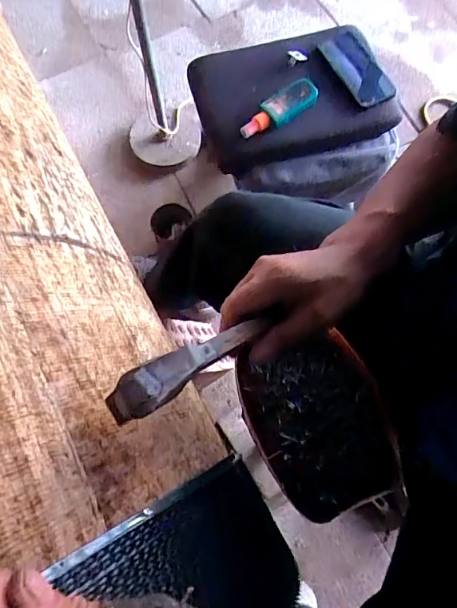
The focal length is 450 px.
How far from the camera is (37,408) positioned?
291 millimetres

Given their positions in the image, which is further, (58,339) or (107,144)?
(107,144)

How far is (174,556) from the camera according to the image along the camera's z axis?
0.290 metres

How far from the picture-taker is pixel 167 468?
1.101 ft

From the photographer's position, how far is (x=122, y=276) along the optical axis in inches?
18.25

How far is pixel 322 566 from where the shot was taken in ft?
2.680

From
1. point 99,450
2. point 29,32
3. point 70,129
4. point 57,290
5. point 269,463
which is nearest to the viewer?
point 99,450

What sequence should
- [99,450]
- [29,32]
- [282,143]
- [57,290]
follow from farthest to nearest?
1. [29,32]
2. [282,143]
3. [57,290]
4. [99,450]

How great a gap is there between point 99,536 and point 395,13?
1.490 m

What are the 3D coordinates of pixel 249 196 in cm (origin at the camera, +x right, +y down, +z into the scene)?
(2.6, -13.4, 55.6)

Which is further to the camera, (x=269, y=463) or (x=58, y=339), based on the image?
(x=269, y=463)

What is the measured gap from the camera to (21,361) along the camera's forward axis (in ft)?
0.993

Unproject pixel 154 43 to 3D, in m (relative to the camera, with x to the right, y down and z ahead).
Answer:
(-0.196, -0.692, 1.186)

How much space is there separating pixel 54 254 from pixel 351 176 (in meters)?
0.611

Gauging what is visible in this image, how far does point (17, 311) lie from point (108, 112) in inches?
37.71

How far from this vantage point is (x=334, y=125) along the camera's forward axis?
2.616 ft

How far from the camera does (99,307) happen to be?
0.386 metres

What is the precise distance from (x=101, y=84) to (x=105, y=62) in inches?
2.39

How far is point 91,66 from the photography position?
1.154 metres

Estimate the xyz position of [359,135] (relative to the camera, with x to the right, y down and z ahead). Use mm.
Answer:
(239, -307, 812)

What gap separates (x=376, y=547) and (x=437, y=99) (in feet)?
3.505

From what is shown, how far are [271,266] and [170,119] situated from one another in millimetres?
855

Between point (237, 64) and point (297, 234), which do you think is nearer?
point (297, 234)
